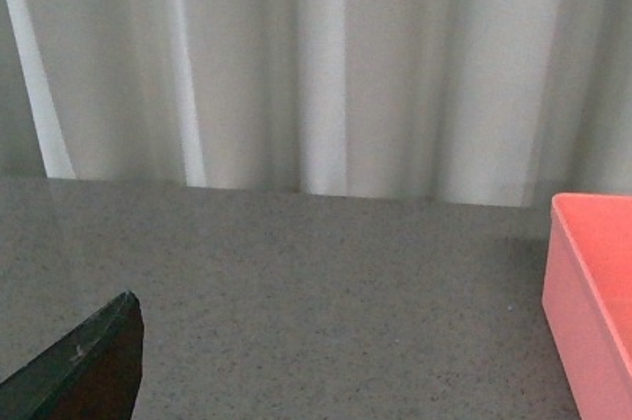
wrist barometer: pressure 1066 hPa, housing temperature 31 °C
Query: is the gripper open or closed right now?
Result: can't tell for sure, only one finger shows
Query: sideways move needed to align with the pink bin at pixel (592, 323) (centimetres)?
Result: right 15.4cm
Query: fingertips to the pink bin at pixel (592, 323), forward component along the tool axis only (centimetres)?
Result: 22.4cm
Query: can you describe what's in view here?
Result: there's a mostly bare grey speckled surface with a pale pleated curtain hanging behind it. a pink plastic bin is partly in view at the right edge, and a dark gripper finger pokes in at the lower left.
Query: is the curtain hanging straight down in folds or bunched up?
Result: it's hanging down in loose vertical folds.
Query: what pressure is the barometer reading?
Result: 1066 hPa
